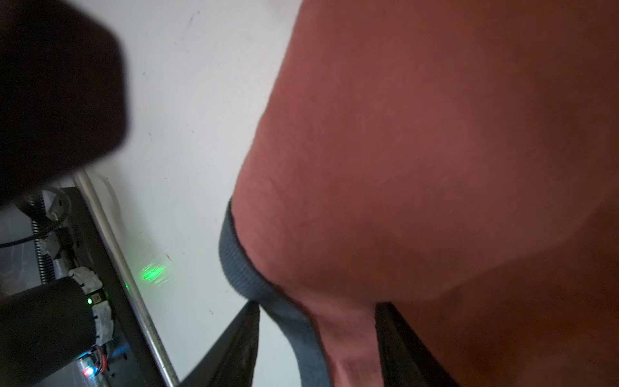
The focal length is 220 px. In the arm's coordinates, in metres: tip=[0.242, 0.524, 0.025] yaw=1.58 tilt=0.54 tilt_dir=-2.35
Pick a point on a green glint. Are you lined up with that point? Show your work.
Green glint: pixel (154, 269)
Going straight down, the gripper lands at: (325, 294)
Offset right in the image ≈ -0.144 m
Offset up in the image ≈ -0.016 m, after correcting for the viewing angle (in raw pixels, the point is above the landing spot)
Image right, in the arm's axes = (cos(yaw), sin(yaw)) = (cos(1.58), sin(1.58)) = (-0.009, 1.000)
Image up, in the arm's axes = (-sin(yaw), cos(yaw)) = (-1.000, -0.009)
Move = offset right × image right + offset up × image up = -0.144 × (-0.009, 1.000) + (-0.016) × (-1.000, -0.009) = (0.017, -0.144) m
Goal = tip + move = (0.242, 0.524) + (0.017, -0.144) = (0.259, 0.380) m
Distance to move = √(0.017² + (-0.144)²) = 0.145 m
Lined up (within 0.02 m)? 0.145 ≥ 0.02, so no
